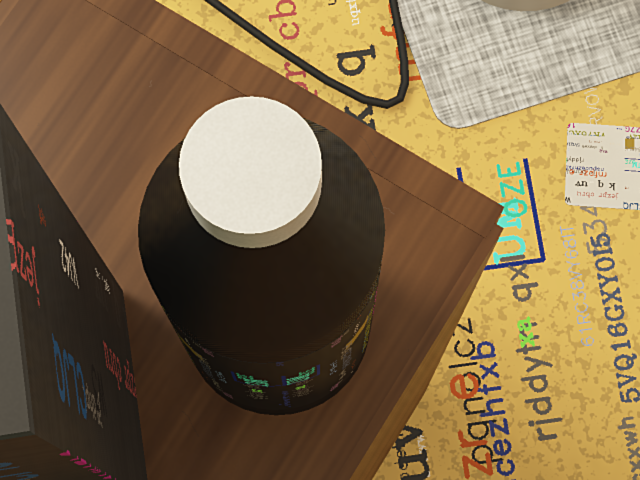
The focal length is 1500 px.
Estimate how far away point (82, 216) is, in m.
0.505
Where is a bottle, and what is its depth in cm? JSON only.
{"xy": [265, 254], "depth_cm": 33.4}
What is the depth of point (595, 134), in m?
0.949
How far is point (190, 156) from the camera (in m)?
0.316
